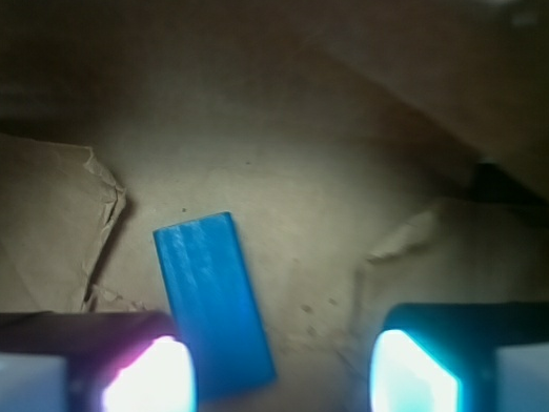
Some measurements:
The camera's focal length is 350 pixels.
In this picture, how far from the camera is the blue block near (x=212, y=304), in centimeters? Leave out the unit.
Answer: 12.0
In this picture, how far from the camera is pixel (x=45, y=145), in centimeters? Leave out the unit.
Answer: 13.7
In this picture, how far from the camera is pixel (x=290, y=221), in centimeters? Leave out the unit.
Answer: 14.0
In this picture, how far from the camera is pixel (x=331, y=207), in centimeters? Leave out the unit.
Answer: 14.3
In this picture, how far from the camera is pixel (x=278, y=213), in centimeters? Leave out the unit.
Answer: 14.0
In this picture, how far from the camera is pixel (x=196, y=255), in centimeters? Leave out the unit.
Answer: 12.3
